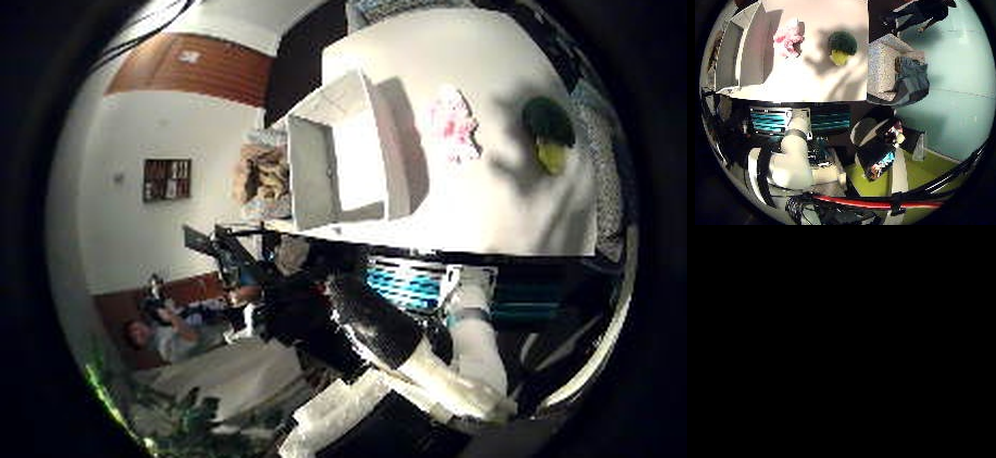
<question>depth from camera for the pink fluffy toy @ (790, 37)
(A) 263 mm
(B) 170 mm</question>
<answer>B</answer>
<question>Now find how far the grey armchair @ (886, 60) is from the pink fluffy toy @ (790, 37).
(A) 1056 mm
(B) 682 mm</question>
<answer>A</answer>
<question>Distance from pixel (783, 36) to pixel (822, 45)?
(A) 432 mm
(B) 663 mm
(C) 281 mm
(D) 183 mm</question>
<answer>D</answer>
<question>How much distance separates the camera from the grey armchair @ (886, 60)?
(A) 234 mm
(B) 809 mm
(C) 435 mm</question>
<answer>B</answer>
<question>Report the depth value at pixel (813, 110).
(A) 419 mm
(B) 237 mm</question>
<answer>A</answer>
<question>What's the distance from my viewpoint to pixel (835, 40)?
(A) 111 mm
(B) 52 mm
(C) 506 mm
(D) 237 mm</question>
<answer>D</answer>
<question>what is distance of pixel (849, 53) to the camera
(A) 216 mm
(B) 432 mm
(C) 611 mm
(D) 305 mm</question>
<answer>D</answer>
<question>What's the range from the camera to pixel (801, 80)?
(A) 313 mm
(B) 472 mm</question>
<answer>A</answer>
